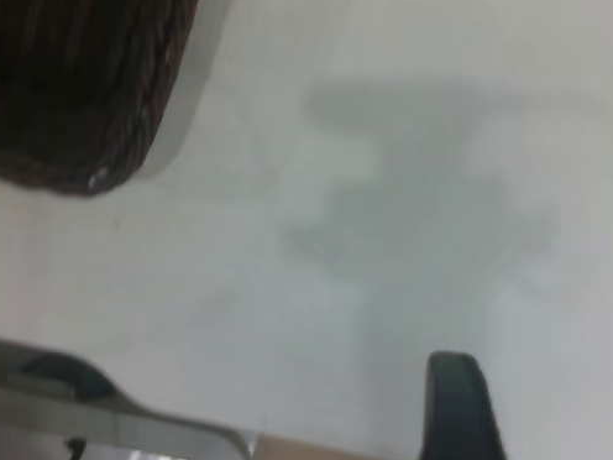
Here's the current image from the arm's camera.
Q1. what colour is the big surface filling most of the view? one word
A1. White

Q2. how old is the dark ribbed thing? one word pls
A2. Unknown

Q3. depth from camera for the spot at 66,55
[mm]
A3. ~435 mm.

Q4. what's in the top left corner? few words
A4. dark brown ribbed object with rounded corner

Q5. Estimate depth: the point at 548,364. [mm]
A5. ~475 mm.

